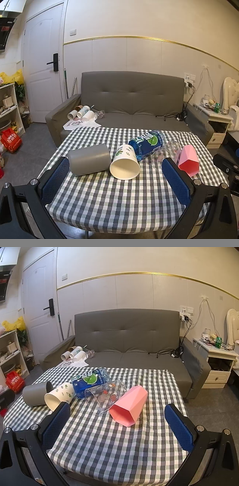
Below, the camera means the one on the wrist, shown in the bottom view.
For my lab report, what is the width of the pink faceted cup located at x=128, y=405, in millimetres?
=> 57 mm.
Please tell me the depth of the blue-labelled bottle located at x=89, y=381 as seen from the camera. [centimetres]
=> 31.1 cm.
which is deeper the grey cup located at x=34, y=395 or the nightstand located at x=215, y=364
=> The nightstand.
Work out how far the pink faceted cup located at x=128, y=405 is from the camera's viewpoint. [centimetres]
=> 22.5 cm.
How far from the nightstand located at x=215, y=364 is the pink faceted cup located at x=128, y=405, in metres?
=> 1.173 m.
